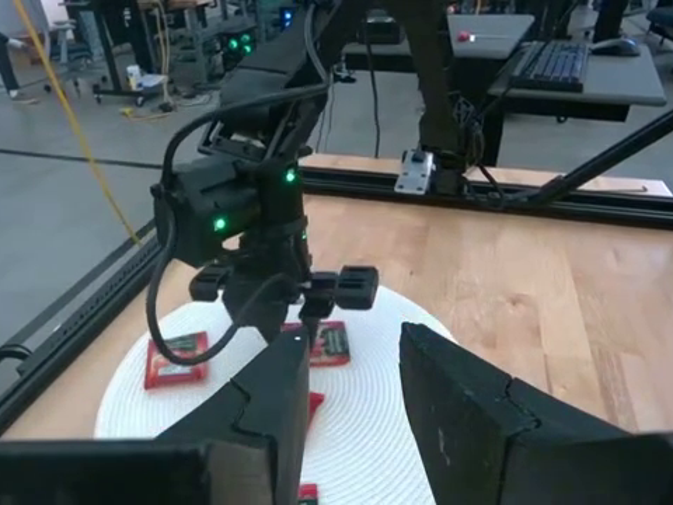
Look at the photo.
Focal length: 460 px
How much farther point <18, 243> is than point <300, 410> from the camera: 92 in.
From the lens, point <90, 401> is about 17 in away.
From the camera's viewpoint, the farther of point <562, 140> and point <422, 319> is point <562, 140>.
